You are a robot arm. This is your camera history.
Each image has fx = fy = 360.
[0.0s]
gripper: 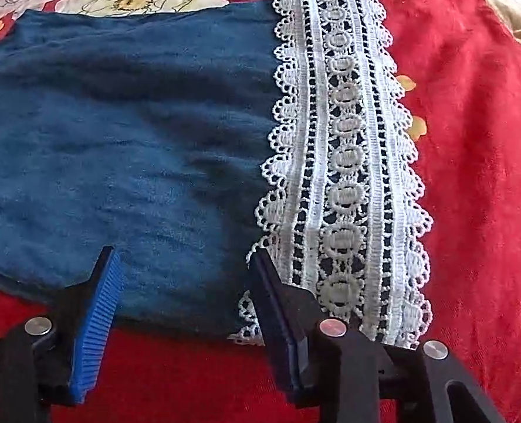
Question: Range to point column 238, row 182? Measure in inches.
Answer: roughly 6.2 inches

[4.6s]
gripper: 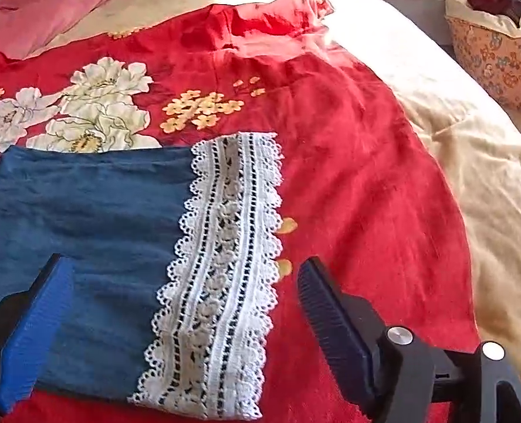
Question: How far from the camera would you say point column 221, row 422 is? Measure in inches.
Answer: roughly 6.6 inches

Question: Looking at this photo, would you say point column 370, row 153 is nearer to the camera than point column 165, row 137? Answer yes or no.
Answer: yes

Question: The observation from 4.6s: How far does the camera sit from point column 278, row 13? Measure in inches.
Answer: roughly 19.4 inches

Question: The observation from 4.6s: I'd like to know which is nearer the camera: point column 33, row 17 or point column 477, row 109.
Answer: point column 477, row 109

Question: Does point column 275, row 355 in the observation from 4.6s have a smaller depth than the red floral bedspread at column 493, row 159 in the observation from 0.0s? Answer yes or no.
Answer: no

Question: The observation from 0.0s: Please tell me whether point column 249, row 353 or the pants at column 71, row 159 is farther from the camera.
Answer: the pants at column 71, row 159

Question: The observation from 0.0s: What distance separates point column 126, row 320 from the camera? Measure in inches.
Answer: roughly 5.6 inches

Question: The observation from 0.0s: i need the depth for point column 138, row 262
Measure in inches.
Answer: roughly 5.7 inches

